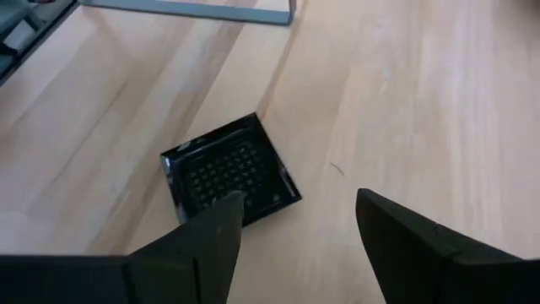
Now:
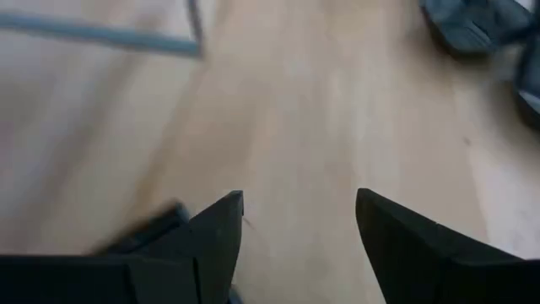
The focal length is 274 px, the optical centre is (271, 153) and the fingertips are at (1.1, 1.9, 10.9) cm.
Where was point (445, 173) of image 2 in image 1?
out of view
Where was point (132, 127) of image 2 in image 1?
[237, 87]
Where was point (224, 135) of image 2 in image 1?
[316, 93]
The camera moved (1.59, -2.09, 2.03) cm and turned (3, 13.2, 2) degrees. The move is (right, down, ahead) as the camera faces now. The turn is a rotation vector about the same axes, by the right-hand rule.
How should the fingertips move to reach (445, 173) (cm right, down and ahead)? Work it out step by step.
Match in image 1: out of view, so can't triangulate
Depth ≈ 17.0 cm
Right of the camera ≈ 11.0 cm
Down from the camera ≈ 1.2 cm
Offset = (right, down, depth) − fingertips = (11.0, 1.2, 17.0) − (1.1, 1.9, 10.9) = (9.9, -0.7, 6.1) cm
Would closing now pinch that exact spot? no
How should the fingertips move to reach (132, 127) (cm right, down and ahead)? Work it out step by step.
Match in image 1: (237, 87)
Lens distortion: small
Without the rotation = (237, 87) rotated by (-3, -13.2, -2) degrees = (168, 101)
Parallax in x = 168 − 132 = 36 px
Pixels from centre = 168 − 271 = -103 px
Depth = (focal length × move right − pixels from centre × move ahead) ÷ parallax = (274 × 1.59 − (-103) × 2.03) ÷ 36 = (435.66 − (-209.09)) ÷ 36 = 644.75 ÷ 36 = 17.9 cm
Right of the camera = (x − centre x) × depth ÷ focal length = (132 − 271) × 17.9 ÷ 274 = -9.1 cm
Down from the camera = (y − centre y) × depth ÷ focal length = (127 − 153) × 17.9 ÷ 274 = -1.7 cm
Offset = (right, down, depth) − fingertips = (-9.1, -1.7, 17.9) − (1.1, 1.9, 10.9) = (-10.2, -3.6, 7.0) cm
Would closing now pinch that exact spot? no
